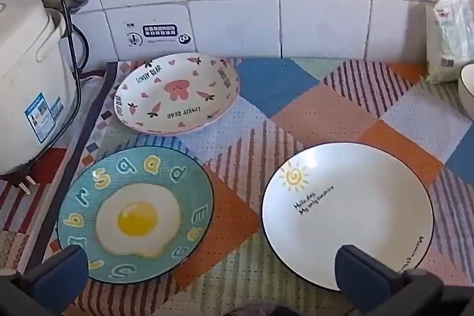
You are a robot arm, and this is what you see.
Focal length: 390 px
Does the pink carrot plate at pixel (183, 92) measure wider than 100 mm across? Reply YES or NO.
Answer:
YES
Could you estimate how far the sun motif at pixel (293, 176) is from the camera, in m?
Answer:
0.474 m
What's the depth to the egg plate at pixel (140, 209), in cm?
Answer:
49.1 cm
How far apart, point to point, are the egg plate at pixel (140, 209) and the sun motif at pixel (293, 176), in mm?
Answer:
198 mm
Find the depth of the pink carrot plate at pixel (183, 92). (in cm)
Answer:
63.9 cm
